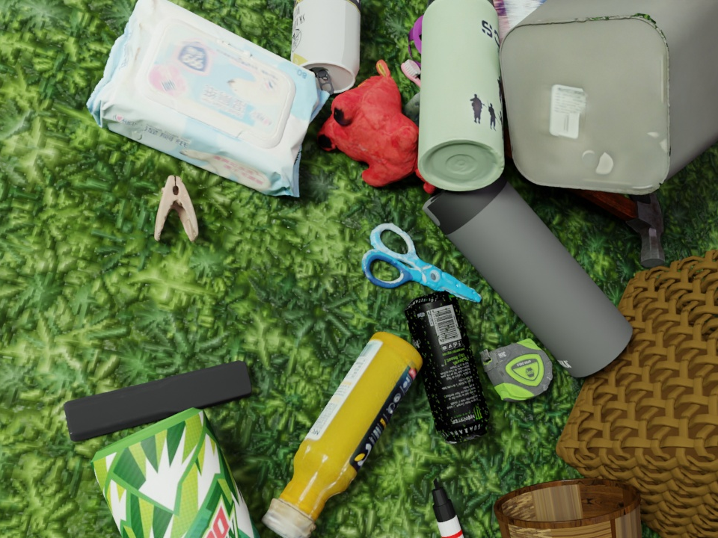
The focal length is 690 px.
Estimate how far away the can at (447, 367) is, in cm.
64.5
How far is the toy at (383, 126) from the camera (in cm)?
66.6
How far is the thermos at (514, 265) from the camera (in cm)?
69.8
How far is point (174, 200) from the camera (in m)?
0.563
